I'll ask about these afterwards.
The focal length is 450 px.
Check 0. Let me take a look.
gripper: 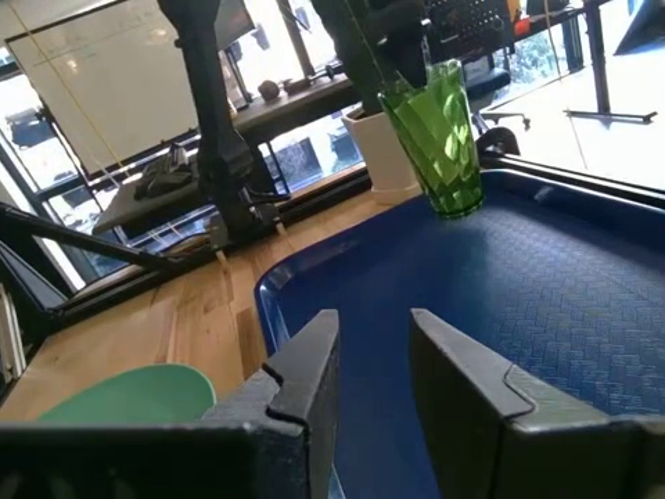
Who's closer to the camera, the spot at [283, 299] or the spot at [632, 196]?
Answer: the spot at [632, 196]
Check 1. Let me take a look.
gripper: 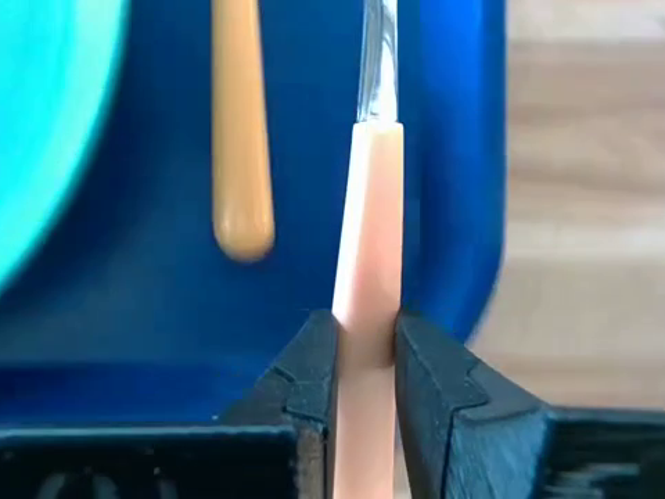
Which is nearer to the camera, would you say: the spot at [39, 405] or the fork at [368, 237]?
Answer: the fork at [368, 237]
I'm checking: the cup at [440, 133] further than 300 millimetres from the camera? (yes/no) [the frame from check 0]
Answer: yes
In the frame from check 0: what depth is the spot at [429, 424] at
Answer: approximately 89 millimetres
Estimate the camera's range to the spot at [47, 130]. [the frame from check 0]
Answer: approximately 3258 millimetres
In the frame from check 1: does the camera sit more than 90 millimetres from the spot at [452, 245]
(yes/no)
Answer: yes
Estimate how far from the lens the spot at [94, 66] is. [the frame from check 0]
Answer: approximately 2912 millimetres
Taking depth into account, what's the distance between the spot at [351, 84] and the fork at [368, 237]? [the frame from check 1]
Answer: approximately 83 millimetres
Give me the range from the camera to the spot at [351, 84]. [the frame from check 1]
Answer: approximately 155 millimetres
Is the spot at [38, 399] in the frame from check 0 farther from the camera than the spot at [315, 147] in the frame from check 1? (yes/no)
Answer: yes
